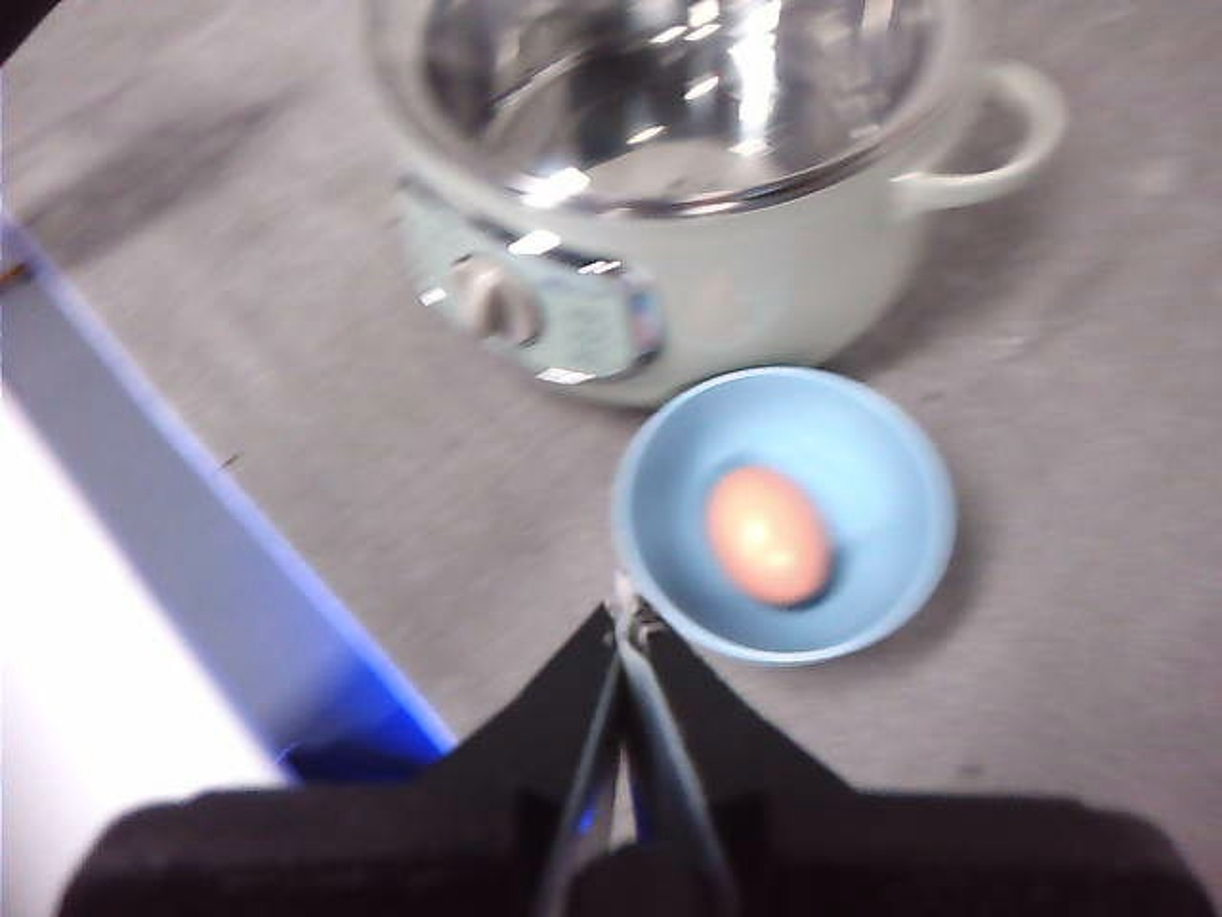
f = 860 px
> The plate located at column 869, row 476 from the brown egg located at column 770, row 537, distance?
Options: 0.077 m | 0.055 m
0.055 m
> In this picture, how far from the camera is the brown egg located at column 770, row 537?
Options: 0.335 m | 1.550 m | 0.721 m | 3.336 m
0.335 m
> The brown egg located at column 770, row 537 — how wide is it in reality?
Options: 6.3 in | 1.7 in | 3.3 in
1.7 in
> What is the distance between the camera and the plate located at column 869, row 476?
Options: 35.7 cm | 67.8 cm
35.7 cm
